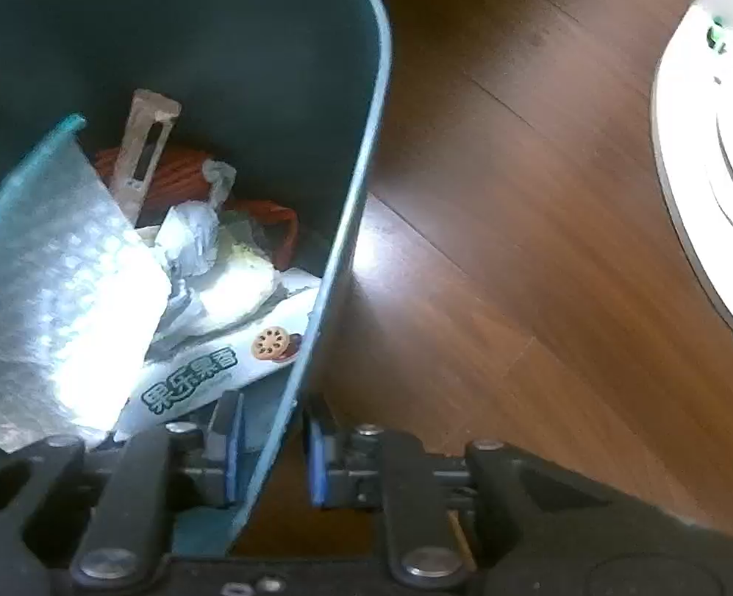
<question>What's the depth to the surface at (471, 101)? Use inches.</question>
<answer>15.5 in or so.</answer>
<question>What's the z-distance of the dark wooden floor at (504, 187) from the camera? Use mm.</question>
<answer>I'd estimate 384 mm.</answer>
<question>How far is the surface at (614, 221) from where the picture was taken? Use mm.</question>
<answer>Depth: 389 mm.</answer>
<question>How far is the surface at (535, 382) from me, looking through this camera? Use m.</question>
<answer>It's about 0.365 m away.</answer>
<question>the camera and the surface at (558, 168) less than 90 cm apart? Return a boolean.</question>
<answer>true</answer>
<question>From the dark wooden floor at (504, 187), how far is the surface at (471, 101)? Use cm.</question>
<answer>Around 7.2 cm.</answer>
